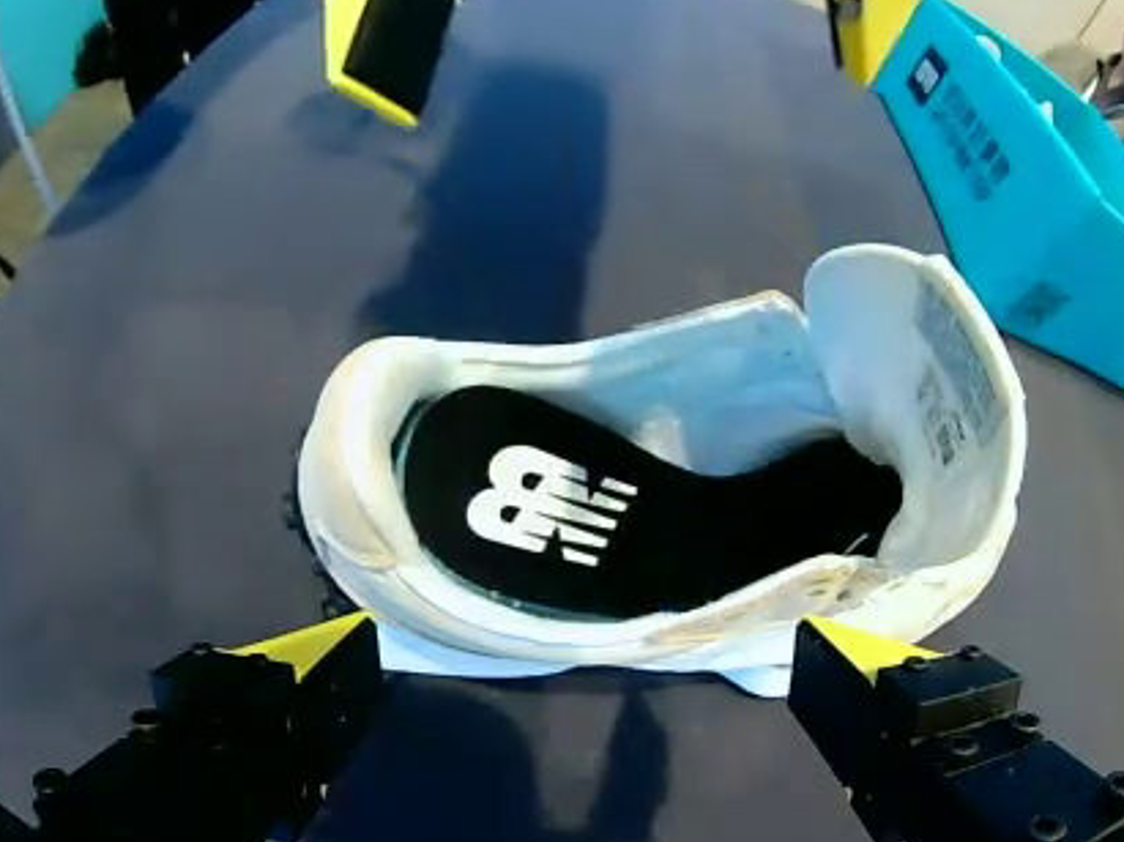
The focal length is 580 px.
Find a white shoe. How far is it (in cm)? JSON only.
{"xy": [638, 496], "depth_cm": 17.4}
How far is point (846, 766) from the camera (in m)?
0.08
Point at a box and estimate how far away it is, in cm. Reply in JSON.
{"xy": [1002, 173], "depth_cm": 32.2}
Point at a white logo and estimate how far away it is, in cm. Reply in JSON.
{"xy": [534, 501], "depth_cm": 15.3}
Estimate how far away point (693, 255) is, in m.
0.31
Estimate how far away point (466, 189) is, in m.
0.30
